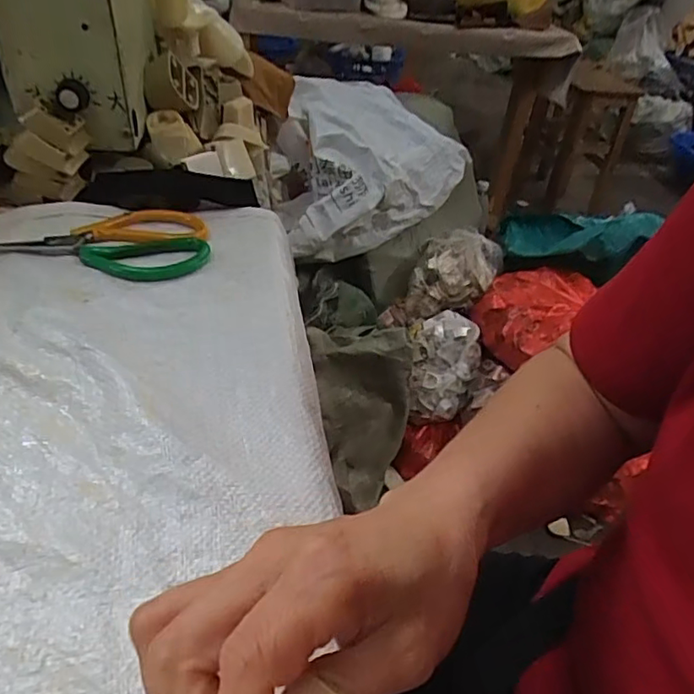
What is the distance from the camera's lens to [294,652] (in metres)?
0.154

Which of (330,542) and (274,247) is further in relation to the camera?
(274,247)

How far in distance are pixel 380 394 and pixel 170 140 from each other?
601 millimetres

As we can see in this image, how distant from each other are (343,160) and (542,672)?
1.090m

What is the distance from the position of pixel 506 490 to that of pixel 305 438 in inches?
5.53

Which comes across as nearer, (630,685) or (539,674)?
(630,685)

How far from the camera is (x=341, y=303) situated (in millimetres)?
1262

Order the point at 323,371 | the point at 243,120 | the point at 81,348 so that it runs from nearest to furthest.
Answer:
the point at 81,348, the point at 243,120, the point at 323,371

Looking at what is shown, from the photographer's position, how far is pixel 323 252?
4.225 ft

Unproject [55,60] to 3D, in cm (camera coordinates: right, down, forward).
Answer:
(-27.1, -26.7, 53.9)

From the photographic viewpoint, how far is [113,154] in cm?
55.7

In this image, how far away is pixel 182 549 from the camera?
0.281 metres

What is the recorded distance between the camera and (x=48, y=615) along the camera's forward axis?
254 millimetres

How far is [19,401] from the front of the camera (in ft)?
1.136

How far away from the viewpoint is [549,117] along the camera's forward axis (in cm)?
259.9

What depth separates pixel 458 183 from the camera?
4.457 feet

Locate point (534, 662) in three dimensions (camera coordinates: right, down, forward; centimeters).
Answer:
(11.0, 18.5, 34.0)

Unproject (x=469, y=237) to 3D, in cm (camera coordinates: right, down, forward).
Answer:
(28.6, -25.5, 134.8)

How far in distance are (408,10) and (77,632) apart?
163.8 cm

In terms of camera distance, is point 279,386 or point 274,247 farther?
point 274,247

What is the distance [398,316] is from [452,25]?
0.762m

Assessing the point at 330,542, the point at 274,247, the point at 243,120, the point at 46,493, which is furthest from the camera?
the point at 243,120

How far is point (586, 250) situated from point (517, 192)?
1.346 m
